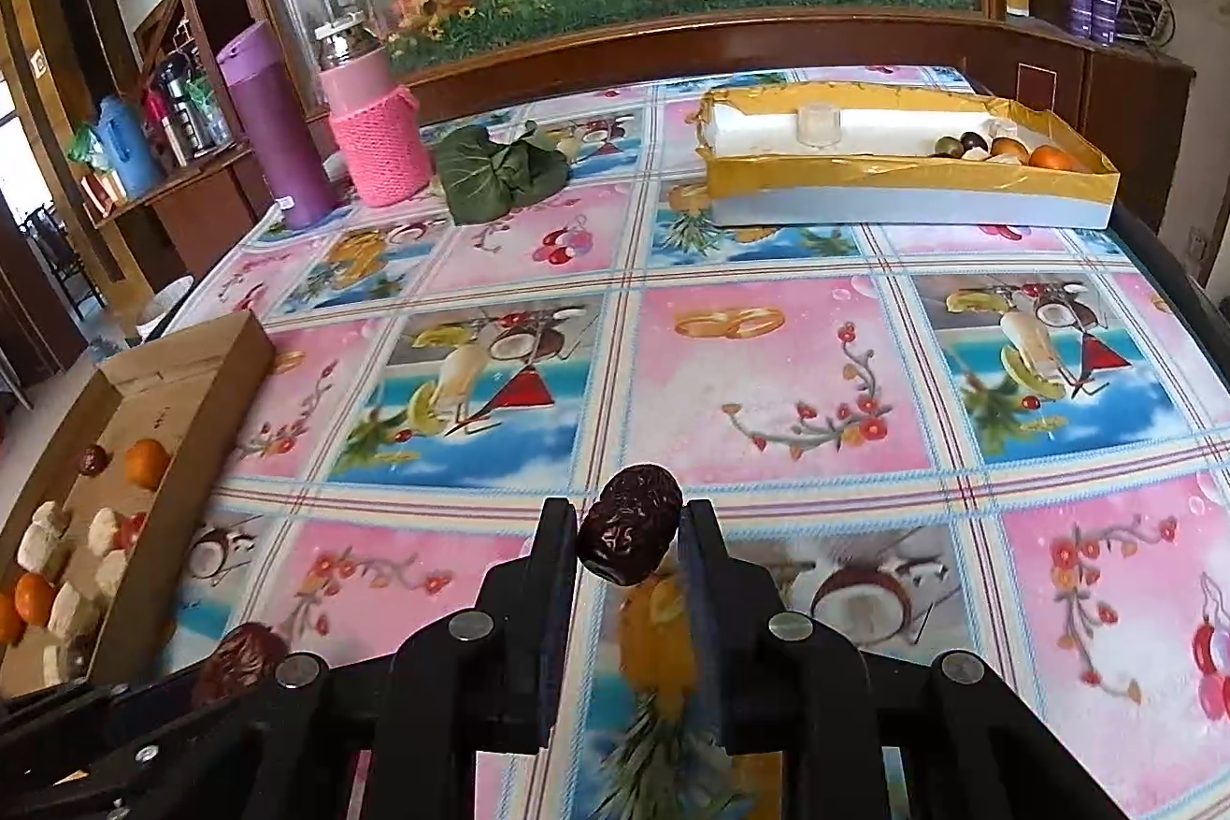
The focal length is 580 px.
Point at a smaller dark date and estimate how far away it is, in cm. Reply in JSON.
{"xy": [629, 533], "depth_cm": 11.5}
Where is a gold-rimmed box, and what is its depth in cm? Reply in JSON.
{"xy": [911, 184], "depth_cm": 29.4}
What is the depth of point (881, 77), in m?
0.476
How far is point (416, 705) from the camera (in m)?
0.061
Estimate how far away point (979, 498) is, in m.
0.179
